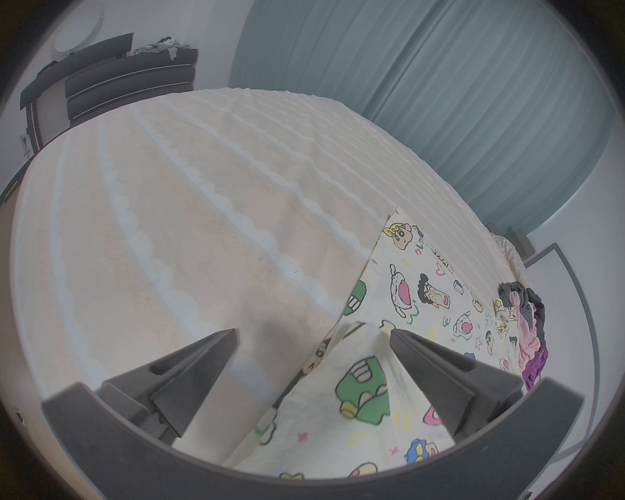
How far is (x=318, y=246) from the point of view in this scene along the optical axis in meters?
0.160

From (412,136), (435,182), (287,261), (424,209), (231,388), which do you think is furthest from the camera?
(412,136)

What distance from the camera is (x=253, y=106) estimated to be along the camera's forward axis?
1.044 ft

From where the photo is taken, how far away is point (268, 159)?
0.679 feet

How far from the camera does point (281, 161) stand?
216 mm

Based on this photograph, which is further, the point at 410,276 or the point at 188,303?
the point at 410,276

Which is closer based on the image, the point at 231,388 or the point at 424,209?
the point at 231,388

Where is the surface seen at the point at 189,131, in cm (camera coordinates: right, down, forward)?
(-18.0, -17.4, 18.2)

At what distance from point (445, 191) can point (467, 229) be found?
257 mm

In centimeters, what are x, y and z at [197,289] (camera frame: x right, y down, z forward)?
(-7.6, 2.6, 9.8)

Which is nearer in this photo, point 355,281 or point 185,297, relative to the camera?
point 185,297

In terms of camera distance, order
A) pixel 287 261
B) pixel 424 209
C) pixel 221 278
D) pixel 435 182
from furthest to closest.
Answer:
pixel 435 182 > pixel 424 209 > pixel 287 261 > pixel 221 278

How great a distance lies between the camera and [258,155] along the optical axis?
0.672 ft

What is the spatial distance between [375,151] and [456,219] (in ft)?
1.208

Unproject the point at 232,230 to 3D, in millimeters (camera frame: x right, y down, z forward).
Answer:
(-66, -17, 132)

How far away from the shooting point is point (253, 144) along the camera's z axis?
21.6 cm

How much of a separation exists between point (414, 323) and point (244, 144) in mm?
308

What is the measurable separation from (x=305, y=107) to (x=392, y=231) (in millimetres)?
537

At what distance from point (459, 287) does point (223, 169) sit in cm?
36.9

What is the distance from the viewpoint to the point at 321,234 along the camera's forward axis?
0.557 feet

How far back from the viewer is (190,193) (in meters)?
0.133

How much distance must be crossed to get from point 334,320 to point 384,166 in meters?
0.416

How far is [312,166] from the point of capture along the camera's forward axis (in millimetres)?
239
